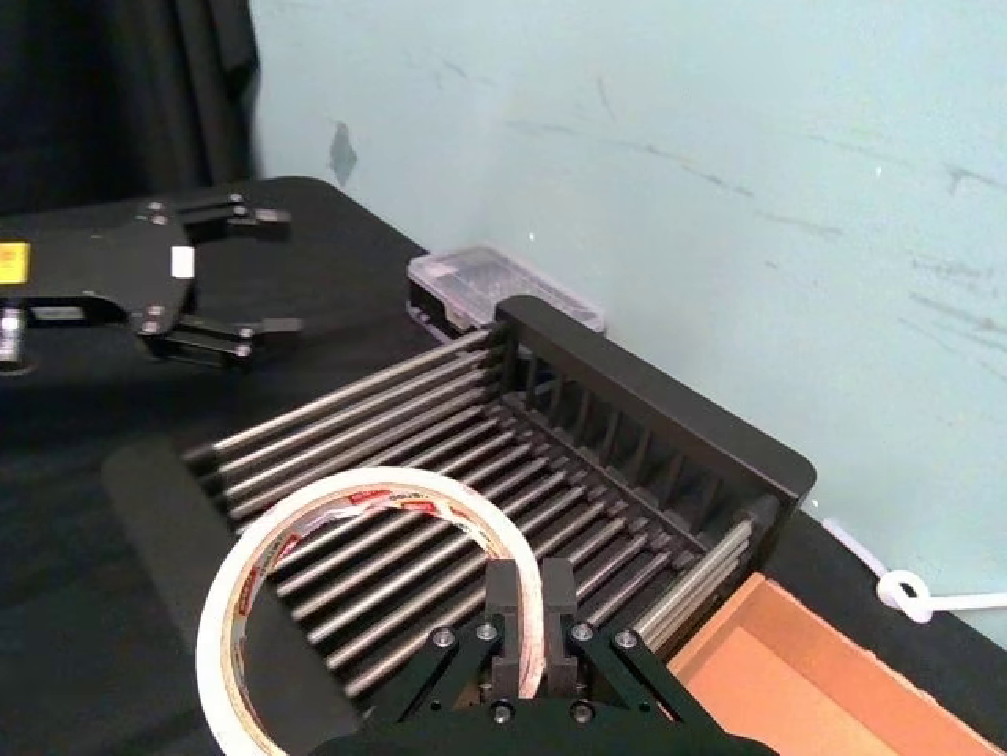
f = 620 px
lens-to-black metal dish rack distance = 35.9 centimeters.
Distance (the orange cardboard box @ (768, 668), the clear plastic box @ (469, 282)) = 33.7 centimeters.
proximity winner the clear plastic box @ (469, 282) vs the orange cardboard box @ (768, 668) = The orange cardboard box.
